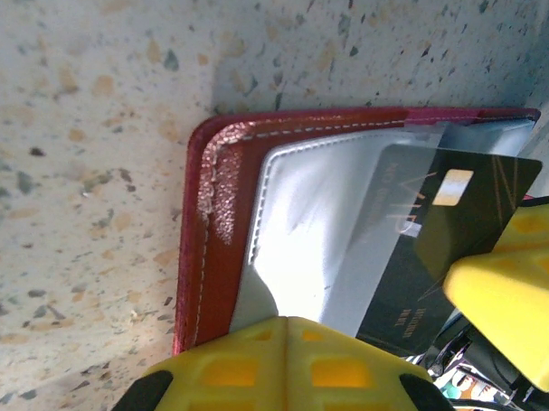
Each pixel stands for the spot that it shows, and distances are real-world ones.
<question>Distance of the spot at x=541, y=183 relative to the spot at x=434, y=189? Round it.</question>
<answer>9 inches</answer>
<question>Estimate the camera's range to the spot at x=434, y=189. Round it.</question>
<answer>4 inches</answer>
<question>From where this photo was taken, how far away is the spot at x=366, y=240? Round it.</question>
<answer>4 inches</answer>
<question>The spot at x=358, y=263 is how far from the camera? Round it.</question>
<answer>4 inches</answer>
